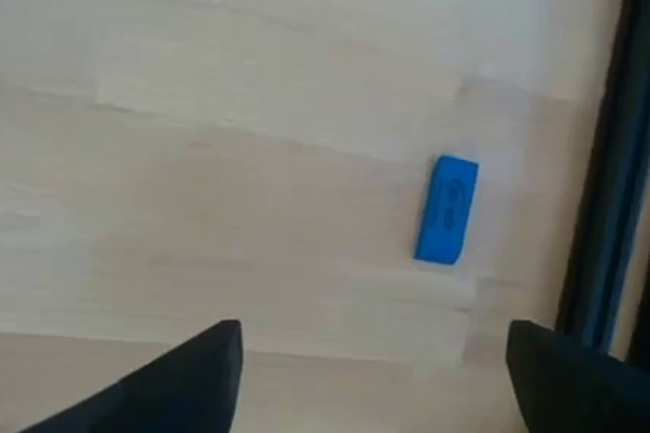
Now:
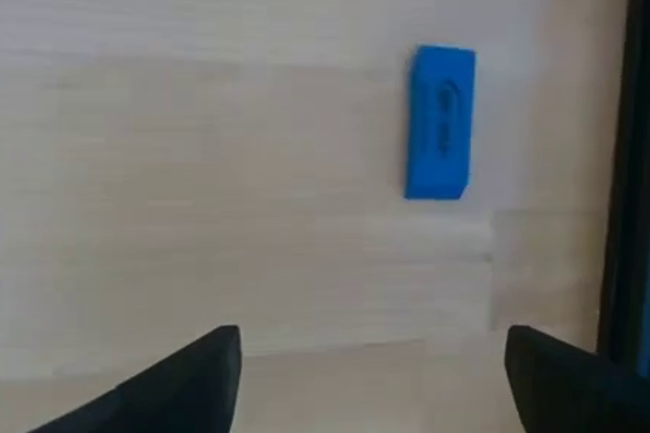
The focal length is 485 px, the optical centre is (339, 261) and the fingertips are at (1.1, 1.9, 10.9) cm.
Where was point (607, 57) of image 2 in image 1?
[574, 182]
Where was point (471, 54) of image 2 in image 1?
[475, 165]
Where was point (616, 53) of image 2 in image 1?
[580, 180]
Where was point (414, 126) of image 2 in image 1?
[428, 208]
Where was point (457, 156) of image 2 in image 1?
[456, 233]
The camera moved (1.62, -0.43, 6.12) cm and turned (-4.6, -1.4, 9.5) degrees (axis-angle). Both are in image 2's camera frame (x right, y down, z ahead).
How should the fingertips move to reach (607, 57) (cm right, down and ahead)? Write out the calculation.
Same point in image 1: (574, 182)
Lens distortion: small
Without the rotation = (574, 182) rotated by (4.6, 1.4, -9.5) degrees = (573, 100)
Parallax in y = 100 − 57 = 43 px
Pixels from centre = 100 − 261 = -161 px
Depth = (focal length × move down − pixels from centre × move ahead) ÷ parallax = (485 × (-0.43) − (-161) × 6.12) ÷ 43 = (-208.55 − (-985.32)) ÷ 43 = 776.77 ÷ 43 = 18.1 cm
Right of the camera ≈ 10.2 cm
Down from the camera ≈ -7.7 cm
Offset = (right, down, depth) − fingertips = (10.2, -7.7, 18.1) − (1.1, 1.9, 10.9) = (9.1, -9.6, 7.2) cm
Between the fingers? no
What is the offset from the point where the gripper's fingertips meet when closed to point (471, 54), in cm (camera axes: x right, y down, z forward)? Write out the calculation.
Same point in image 1: (475, 165)
Lens distortion: small
Without the rotation = (475, 165) rotated by (4.6, 1.4, -9.5) degrees = (469, 100)
Parallax in y = 100 − 54 = 46 px
Pixels from centre = 100 − 261 = -161 px
Depth = (focal length × move down − pixels from centre × move ahead) ÷ parallax = (485 × (-0.43) − (-161) × 6.12) ÷ 46 = (-208.55 − (-985.32)) ÷ 46 = 776.77 ÷ 46 = 16.9 cm
Right of the camera = (x − centre x) × depth ÷ focal length = (471 − 339) × 16.9 ÷ 485 = 4.6 cm
Down from the camera = (y − centre y) × depth ÷ focal length = (54 − 261) × 16.9 ÷ 485 = -7.2 cm
Offset = (right, down, depth) − fingertips = (4.6, -7.2, 16.9) − (1.1, 1.9, 10.9) = (3.5, -9.1, 6.0) cm
Between the fingers? no
